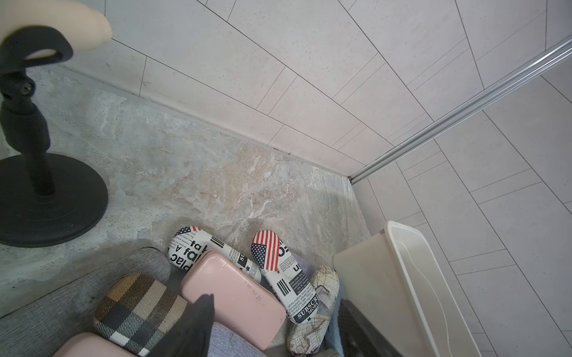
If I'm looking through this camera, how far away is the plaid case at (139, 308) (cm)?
Maybe 20.7 cm.

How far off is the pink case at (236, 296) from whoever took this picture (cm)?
It's roughly 28.3 cm from the lens.

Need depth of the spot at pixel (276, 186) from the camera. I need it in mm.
512 mm.

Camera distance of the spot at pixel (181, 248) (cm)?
The camera is 28.6 cm from the spot at pixel (181, 248).

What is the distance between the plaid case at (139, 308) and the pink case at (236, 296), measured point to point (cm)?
Somewhere around 11.7 cm.

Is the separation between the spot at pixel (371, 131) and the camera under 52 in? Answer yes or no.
yes

